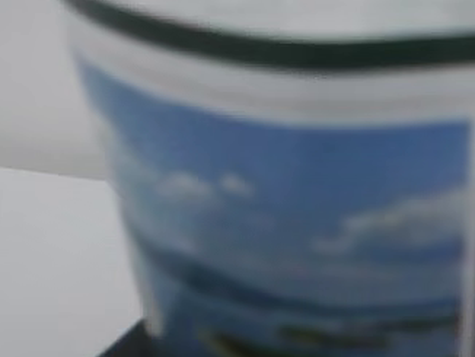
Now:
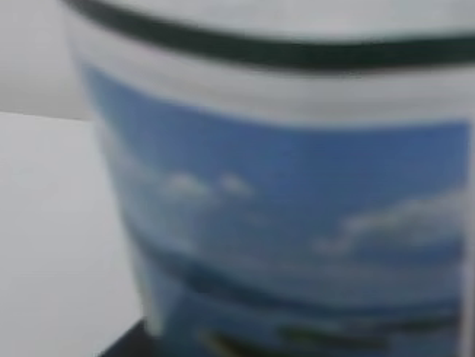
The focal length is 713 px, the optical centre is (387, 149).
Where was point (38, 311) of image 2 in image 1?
hidden
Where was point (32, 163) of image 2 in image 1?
[94, 223]
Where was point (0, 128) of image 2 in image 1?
[64, 190]
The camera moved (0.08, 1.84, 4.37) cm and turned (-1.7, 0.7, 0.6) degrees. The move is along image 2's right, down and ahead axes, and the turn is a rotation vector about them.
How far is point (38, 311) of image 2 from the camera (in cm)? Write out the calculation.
Match in image 1: hidden, so can't triangulate
Depth ≈ 19.7 cm
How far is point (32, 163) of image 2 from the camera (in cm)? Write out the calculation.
Match in image 1: (94, 223)
Lens distortion: small
With the camera's turn undone = (94, 223) rotated by (1.7, -0.7, -0.6) degrees = (85, 205)
Parallax in x = 85 - 32 = 53 px
Pixels from centre = 85 - 387 = -302 px
Depth = (focal length · move right - pixels from centre · move ahead) / parallax = (713 · 0.08 - (-302) · 4.37) / 53 = (57.04 - (-1319.74)) / 53 = 1376.78 / 53 = 26.0 cm
